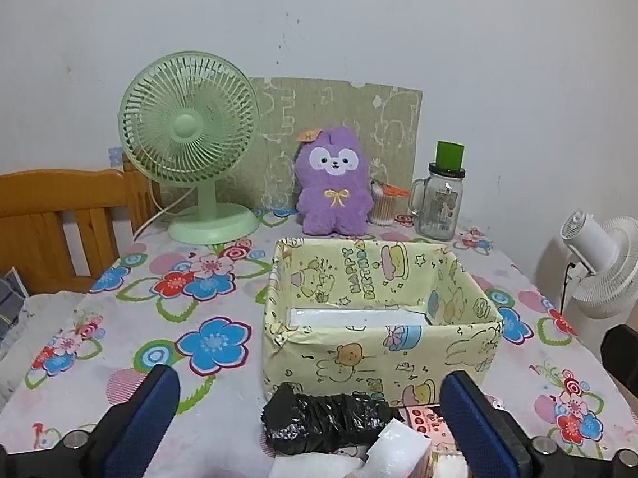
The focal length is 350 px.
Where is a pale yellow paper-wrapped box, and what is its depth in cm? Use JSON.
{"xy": [399, 363], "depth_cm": 25.7}
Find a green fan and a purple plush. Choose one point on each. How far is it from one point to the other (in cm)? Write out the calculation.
Green fan: at (190, 115), depth ≈ 43.0 cm
Purple plush: at (330, 166), depth ≈ 60.9 cm
Gap across the image ≈ 20.9 cm
Depth gap = 60.9 − 43.0 = 17.9 cm
Distance = √(gap across the image² + depth gap²) = √(20.9² + 17.9²) = 27.5 cm
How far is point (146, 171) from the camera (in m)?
0.489
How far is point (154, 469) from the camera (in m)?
0.226
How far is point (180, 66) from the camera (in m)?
0.403
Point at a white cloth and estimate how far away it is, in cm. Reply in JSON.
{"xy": [44, 315], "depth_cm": 50.5}
